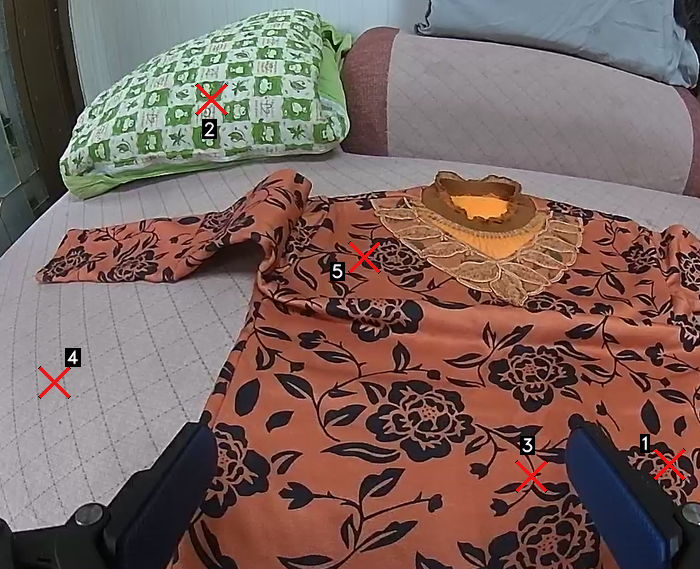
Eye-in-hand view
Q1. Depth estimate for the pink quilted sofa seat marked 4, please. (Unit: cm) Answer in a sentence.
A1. The pink quilted sofa seat marked 4 appears at a camera distance of 32.8 centimeters.

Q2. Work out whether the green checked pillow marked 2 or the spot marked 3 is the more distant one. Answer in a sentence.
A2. Of the green checked pillow marked 2 and the spot marked 3, the more remote from the camera is the green checked pillow marked 2.

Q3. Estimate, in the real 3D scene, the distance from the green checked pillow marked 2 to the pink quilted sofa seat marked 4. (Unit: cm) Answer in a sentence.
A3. The Euclidean distance from the green checked pillow marked 2 to the pink quilted sofa seat marked 4 measures 47.6 centimeters.

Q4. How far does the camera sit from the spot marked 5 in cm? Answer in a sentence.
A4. The estimated depth of the spot marked 5 from the camera is 45.6 centimeters.

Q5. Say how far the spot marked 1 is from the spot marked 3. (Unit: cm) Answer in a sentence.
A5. In the real scene, the spot marked 1 and the spot marked 3 are separated by 12.4 centimeters, point to point.

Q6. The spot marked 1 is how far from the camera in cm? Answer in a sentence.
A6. The spot marked 1 appears at a camera distance of 22.9 centimeters.

